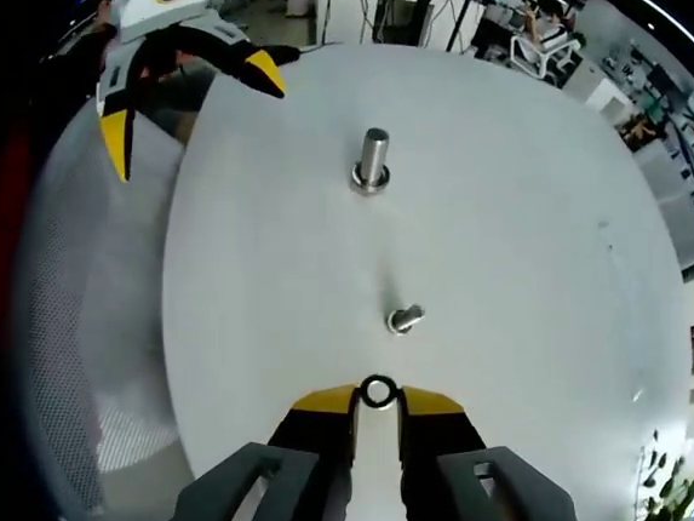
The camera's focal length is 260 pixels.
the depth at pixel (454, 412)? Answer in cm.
7.4 cm
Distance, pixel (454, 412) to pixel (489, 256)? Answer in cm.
18.8 cm
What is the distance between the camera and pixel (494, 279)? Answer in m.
0.214 m
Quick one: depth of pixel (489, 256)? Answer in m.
0.222 m
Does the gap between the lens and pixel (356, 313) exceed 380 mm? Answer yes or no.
no
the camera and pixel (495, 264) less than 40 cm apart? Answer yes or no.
yes
